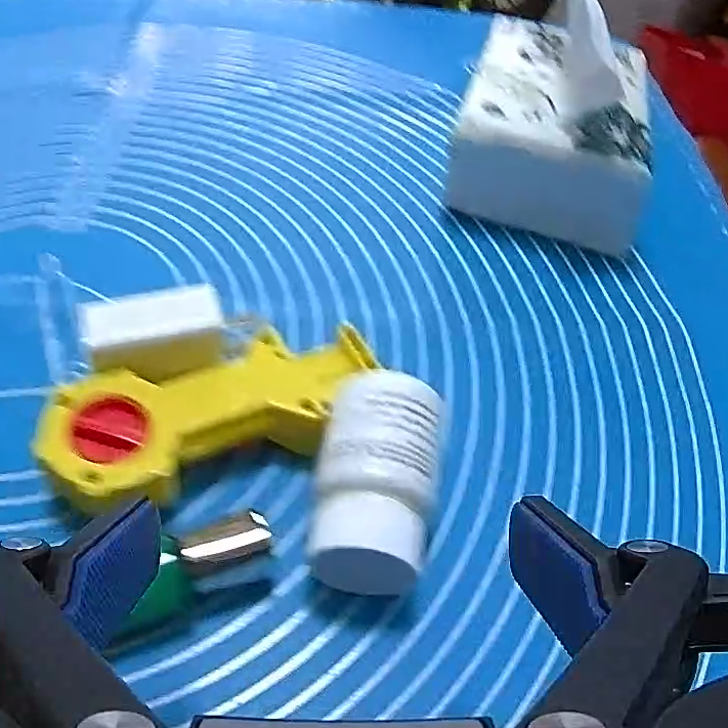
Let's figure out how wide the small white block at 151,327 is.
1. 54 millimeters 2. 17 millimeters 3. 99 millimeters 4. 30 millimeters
4. 30 millimeters
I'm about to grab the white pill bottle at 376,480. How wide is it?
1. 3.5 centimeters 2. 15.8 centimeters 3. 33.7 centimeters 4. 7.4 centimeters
1. 3.5 centimeters
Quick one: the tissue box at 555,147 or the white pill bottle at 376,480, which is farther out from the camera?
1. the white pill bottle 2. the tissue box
2. the tissue box
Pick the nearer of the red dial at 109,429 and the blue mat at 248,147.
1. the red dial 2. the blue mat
1. the red dial
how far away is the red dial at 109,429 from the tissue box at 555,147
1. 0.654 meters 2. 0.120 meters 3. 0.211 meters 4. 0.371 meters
3. 0.211 meters
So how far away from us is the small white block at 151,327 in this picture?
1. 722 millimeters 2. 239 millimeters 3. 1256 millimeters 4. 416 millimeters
2. 239 millimeters
